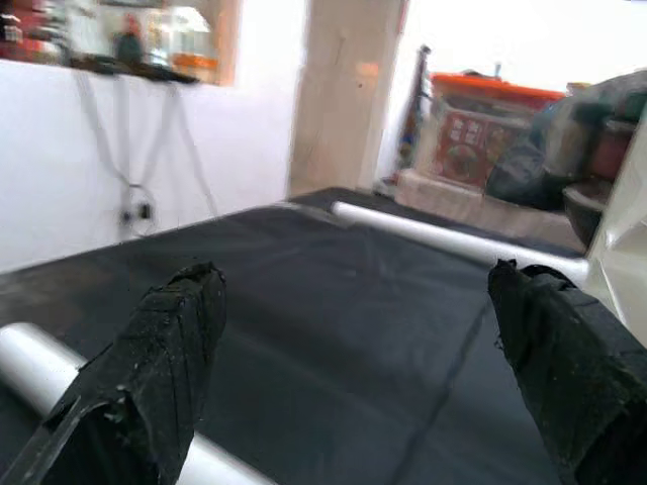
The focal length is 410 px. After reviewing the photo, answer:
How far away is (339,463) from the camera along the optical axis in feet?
0.815

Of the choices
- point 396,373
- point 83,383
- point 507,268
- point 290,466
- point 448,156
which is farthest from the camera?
point 448,156

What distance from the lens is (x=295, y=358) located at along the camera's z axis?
0.338 m

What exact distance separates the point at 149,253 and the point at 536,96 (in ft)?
3.239

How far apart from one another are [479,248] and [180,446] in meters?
0.575

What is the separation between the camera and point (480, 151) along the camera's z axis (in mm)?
1120

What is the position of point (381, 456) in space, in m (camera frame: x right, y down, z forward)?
(0.037, 0.138, 0.258)

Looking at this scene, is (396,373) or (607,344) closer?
(607,344)

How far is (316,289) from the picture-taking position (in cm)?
45.2

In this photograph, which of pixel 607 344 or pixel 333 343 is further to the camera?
pixel 333 343

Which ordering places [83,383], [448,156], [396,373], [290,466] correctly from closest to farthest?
1. [83,383]
2. [290,466]
3. [396,373]
4. [448,156]

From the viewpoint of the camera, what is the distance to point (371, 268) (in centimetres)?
52.8

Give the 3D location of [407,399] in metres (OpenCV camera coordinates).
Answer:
(0.065, 0.123, 0.312)

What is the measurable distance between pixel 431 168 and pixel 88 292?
3.358ft

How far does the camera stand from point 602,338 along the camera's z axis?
0.067 meters

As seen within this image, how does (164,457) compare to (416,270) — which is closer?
(164,457)

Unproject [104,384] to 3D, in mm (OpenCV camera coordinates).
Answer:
(-32, 22, 60)

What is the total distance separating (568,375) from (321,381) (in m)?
0.264

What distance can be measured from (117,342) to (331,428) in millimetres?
235

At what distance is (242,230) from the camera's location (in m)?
0.582

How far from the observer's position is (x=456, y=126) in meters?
1.136

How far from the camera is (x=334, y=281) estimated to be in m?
0.476

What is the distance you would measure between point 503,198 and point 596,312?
43.80 inches
